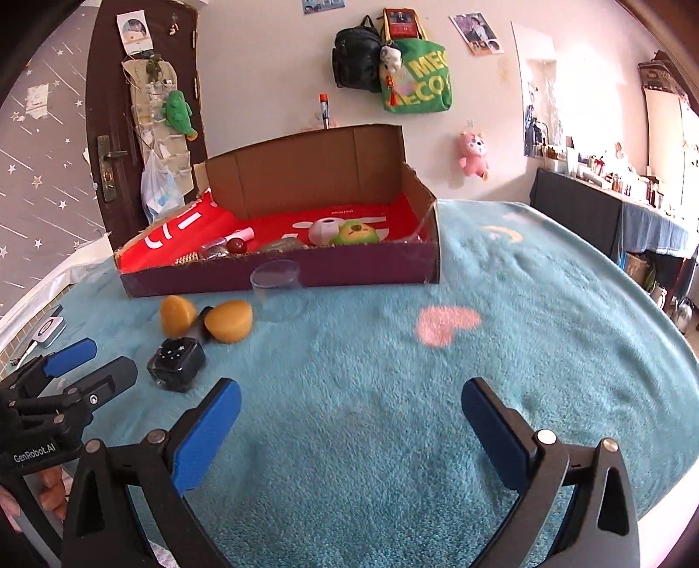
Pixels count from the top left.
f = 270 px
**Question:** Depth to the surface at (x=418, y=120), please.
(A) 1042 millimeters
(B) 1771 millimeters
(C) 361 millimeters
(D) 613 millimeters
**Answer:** A

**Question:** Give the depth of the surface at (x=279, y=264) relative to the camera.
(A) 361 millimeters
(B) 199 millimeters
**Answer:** B

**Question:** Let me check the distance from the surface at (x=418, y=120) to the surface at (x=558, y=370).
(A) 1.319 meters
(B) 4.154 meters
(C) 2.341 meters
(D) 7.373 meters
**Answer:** A

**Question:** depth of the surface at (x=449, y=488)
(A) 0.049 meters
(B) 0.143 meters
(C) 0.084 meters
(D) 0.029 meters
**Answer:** C

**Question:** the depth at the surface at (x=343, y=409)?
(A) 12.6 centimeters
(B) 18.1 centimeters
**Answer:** A

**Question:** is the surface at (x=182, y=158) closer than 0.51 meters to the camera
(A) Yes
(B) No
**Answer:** B

